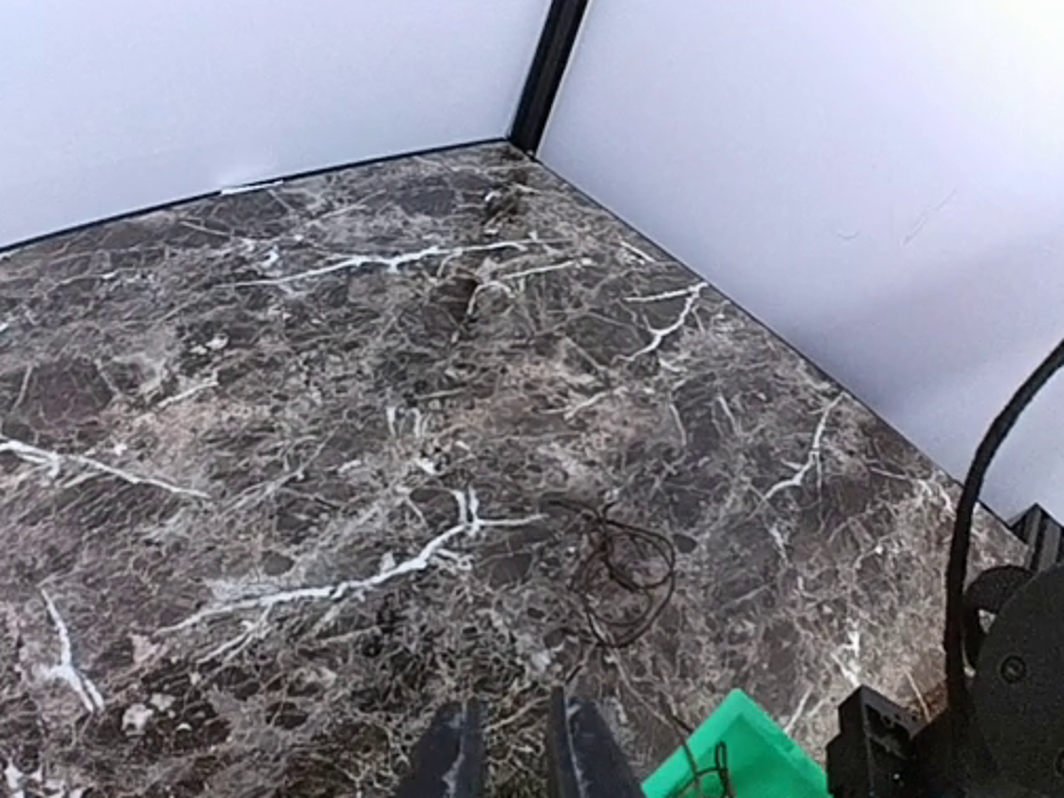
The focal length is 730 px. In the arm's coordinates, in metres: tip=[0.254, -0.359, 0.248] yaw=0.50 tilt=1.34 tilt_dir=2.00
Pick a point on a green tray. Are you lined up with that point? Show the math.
Green tray: at (777, 782)
Where the gripper would land, going straight down: below the picture
Offset right in the picture ~ 0.172 m
Offset up in the picture ~ 0.048 m
Picture right, in the arm's axes = (cos(yaw), sin(yaw)) = (cos(0.50), sin(0.50)) = (0.878, 0.479)
Picture up, in the arm's axes = (-sin(yaw), cos(yaw)) = (-0.479, 0.878)
Move = offset right * picture right + offset up * picture up = 0.172 * (0.878, 0.479) + 0.048 * (-0.479, 0.878) = (0.128, 0.125) m
Goal = tip + move = (0.254, -0.359) + (0.128, 0.125) = (0.382, -0.234) m
Length of the move = sqrt(0.128**2 + 0.125**2) = 0.179 m
Lined up (within 0.02 m)? 0.179 >= 0.02, so no
